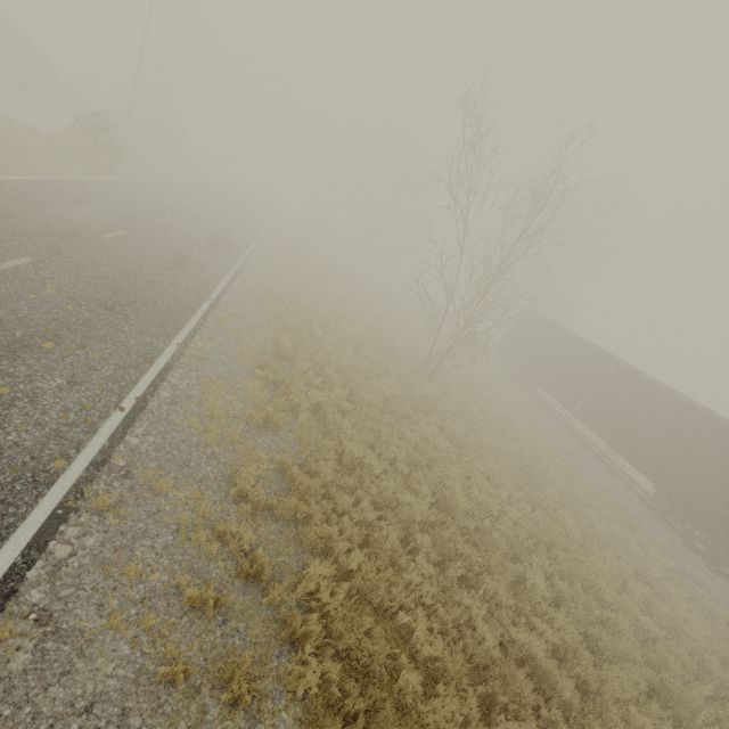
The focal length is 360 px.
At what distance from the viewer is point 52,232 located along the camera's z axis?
399 inches

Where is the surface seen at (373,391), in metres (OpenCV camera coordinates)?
(0.28, 0.88, 11.96)

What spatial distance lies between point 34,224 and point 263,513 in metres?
10.4

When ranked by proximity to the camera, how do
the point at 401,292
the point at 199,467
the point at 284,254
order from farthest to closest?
1. the point at 401,292
2. the point at 284,254
3. the point at 199,467

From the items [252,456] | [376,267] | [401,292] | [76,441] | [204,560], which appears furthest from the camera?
[376,267]

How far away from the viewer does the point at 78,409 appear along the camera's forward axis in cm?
580

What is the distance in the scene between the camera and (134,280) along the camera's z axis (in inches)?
405

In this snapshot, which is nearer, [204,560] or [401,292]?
[204,560]

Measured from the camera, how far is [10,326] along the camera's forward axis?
644 cm

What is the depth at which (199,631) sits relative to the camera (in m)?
4.31

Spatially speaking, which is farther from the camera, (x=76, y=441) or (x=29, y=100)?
(x=29, y=100)

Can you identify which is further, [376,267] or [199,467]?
[376,267]

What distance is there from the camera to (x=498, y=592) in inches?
274

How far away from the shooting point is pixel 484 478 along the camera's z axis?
11203 millimetres

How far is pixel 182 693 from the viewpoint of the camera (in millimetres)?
3785

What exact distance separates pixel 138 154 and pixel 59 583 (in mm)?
31347

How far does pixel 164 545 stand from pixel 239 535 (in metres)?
0.96

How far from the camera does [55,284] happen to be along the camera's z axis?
26.8ft

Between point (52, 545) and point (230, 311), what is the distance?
9004 mm

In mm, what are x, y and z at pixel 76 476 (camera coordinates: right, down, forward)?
(-3902, 1522, 4945)

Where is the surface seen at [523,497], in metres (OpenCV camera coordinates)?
(5.26, 4.39, 12.05)

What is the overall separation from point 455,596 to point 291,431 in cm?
470
